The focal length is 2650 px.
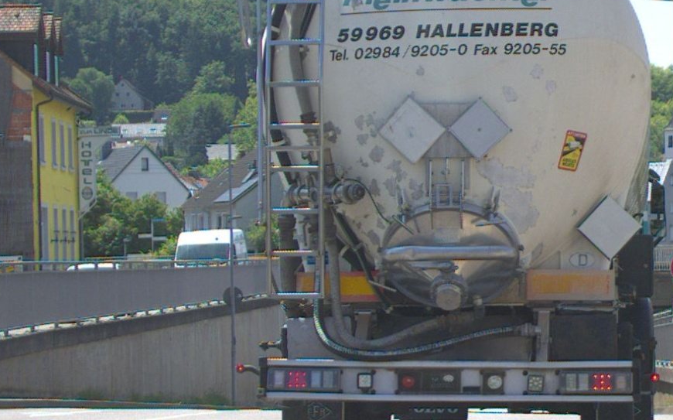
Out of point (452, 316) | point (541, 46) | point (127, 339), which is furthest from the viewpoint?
point (127, 339)

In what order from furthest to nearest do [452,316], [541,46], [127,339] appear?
1. [127,339]
2. [452,316]
3. [541,46]

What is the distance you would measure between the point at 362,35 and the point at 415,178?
909 mm

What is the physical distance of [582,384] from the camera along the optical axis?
15.8 meters

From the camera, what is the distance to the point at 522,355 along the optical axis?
54.4 ft

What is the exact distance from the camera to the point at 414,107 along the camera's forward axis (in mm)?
15992

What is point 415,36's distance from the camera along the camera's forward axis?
16.0 metres

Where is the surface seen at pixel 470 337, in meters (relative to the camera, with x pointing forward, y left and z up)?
(16.38, -0.83, -0.78)

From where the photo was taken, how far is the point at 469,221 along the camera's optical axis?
15894 mm

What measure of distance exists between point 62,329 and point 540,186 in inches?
1320

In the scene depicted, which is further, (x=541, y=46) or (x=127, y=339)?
(x=127, y=339)

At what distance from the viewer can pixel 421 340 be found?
52.9 ft

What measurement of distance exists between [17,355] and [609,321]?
29721 mm

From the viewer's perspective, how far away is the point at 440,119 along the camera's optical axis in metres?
15.9

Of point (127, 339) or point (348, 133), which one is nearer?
point (348, 133)

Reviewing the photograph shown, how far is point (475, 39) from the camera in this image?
1599 cm

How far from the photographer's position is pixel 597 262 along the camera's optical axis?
54.5 ft

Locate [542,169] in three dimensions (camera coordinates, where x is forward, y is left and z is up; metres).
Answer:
(16.00, -1.24, 0.24)

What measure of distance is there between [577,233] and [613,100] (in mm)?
862

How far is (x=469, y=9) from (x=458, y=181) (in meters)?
1.03

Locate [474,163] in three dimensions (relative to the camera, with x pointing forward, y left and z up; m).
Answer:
(15.95, -0.83, 0.28)

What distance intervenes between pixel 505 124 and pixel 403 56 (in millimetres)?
760
